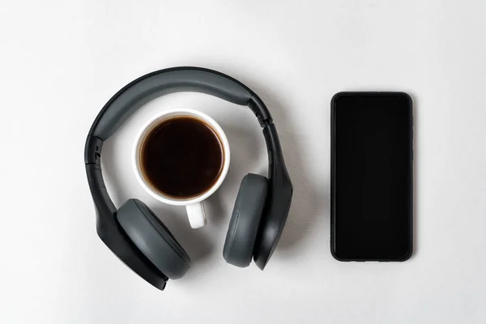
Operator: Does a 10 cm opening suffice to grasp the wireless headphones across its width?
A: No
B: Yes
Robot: A
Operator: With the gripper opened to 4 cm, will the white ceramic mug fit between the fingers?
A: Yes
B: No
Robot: B
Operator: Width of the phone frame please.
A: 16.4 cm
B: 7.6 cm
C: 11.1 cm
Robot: B
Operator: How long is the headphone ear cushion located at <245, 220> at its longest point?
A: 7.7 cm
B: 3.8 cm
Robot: A
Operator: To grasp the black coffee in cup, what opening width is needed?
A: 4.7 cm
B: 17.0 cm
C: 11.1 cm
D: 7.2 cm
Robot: D
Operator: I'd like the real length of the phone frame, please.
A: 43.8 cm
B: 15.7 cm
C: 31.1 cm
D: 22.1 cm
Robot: B
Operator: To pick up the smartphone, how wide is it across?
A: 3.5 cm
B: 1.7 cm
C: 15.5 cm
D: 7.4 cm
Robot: D
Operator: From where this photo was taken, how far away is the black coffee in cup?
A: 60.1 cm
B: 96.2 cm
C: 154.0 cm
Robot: A
